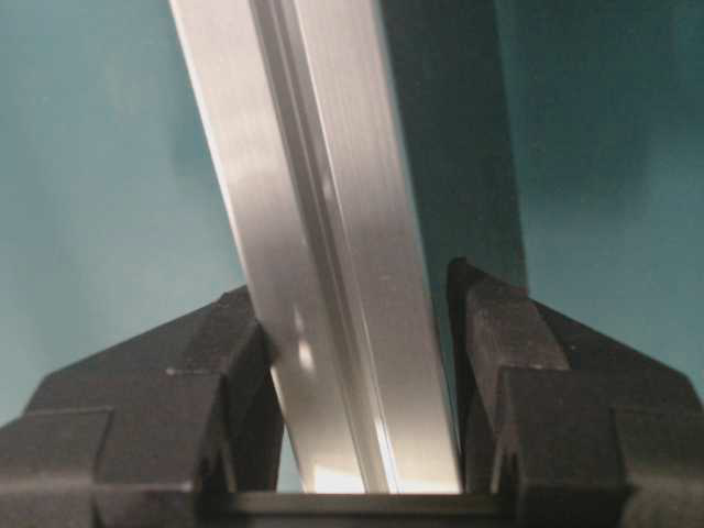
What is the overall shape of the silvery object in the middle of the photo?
Long, straight and narrow
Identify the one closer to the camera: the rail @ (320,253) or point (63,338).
rail @ (320,253)
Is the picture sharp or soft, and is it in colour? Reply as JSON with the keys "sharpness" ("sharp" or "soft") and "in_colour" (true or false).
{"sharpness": "soft", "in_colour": true}
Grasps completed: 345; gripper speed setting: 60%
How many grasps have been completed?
345 grasps
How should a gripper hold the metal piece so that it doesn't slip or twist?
Close the jaws evenly on its two long sides and keep a firm, steady grip.
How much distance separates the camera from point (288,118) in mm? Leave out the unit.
106
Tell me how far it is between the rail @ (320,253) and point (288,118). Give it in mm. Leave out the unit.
21
